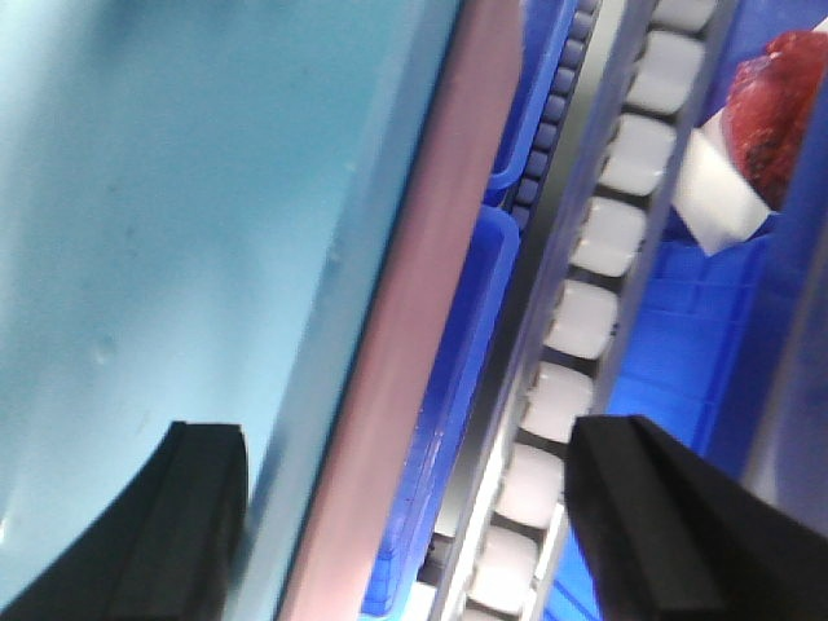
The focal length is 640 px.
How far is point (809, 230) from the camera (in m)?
0.204
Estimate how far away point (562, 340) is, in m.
0.255
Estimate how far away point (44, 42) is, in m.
0.229
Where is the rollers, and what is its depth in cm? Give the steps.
Pixel: (582, 325)
Edge pixels: (572, 354), (595, 287)
Span in the image = √((595 - 572)² + (354 - 287)²) = 71 px
Actual span ≈ 2.8 cm
Depth = focal length × actual span / span in the image = 640 × 2.8 / 71 = 25.2 cm
